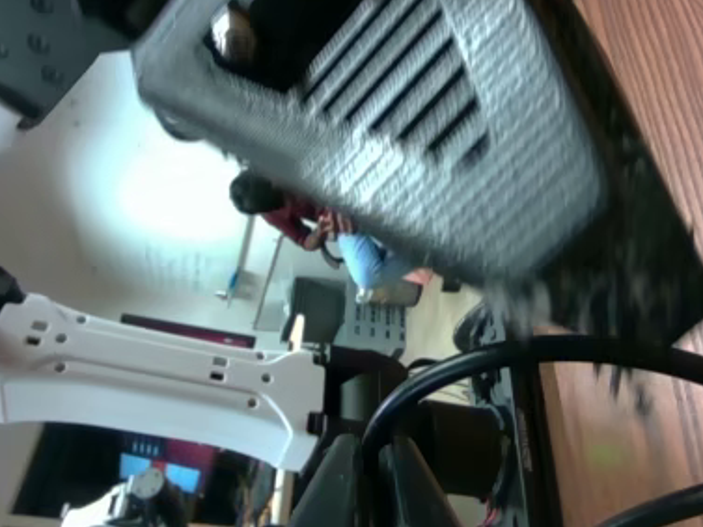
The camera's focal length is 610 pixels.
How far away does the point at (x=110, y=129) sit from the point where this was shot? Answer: Close to 286.7 centimeters.
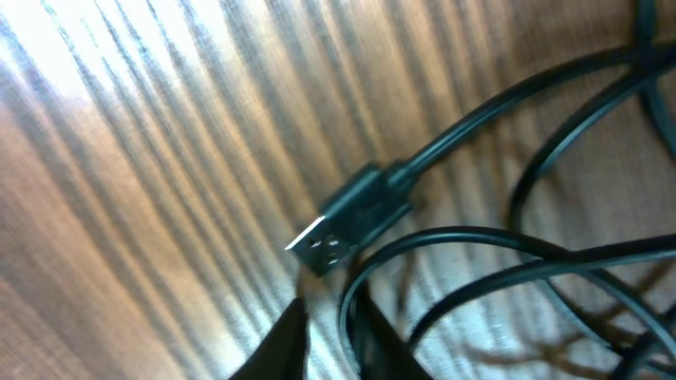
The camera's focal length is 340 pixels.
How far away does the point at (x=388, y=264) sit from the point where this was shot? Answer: Close to 9.1 centimeters.
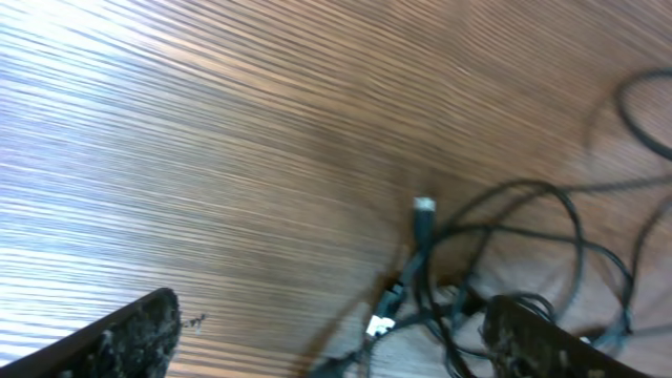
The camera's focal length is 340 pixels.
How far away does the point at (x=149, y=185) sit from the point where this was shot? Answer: Close to 14.5 centimeters.
